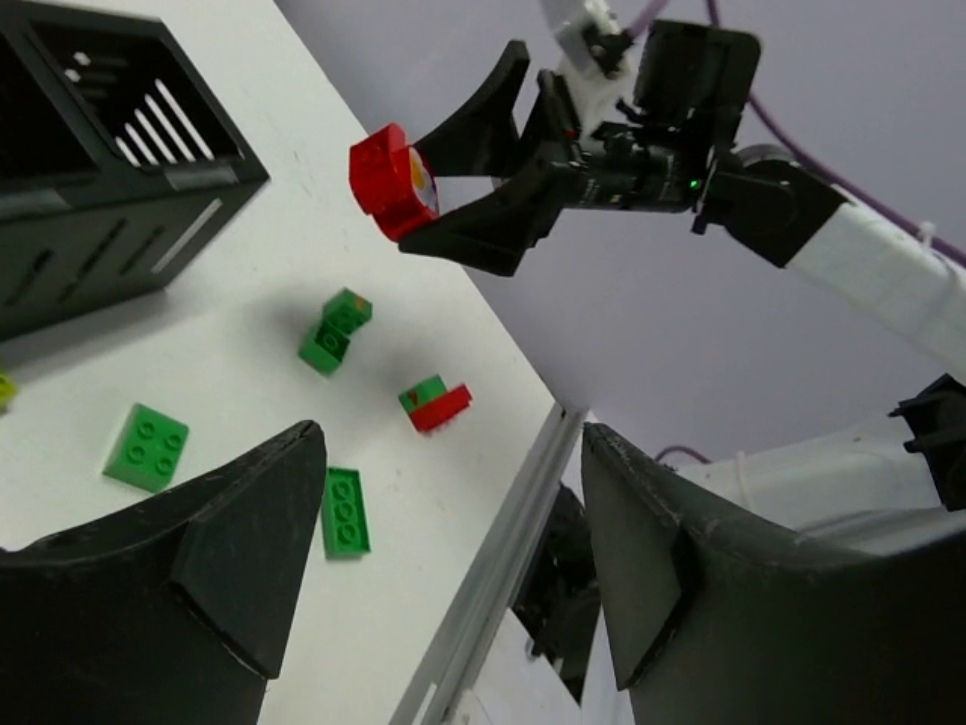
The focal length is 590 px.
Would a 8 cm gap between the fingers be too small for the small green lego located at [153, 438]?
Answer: no
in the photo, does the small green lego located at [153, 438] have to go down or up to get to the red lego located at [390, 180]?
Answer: up
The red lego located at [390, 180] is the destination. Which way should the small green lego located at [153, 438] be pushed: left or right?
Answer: right
